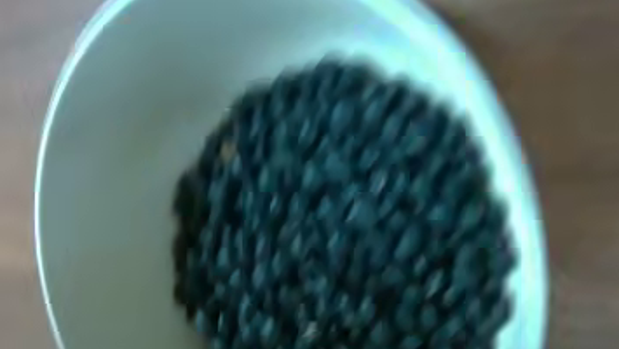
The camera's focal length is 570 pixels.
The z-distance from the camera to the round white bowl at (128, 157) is 22.4 cm.
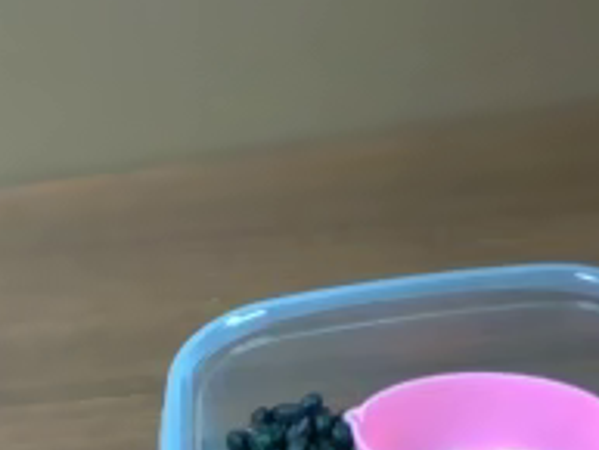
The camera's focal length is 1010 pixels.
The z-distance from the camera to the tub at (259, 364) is 33.6 cm.
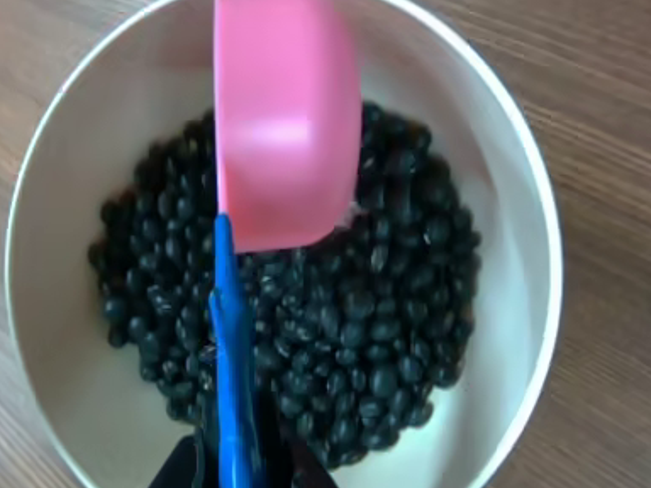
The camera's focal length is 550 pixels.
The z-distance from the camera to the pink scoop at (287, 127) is 13.2 cm.
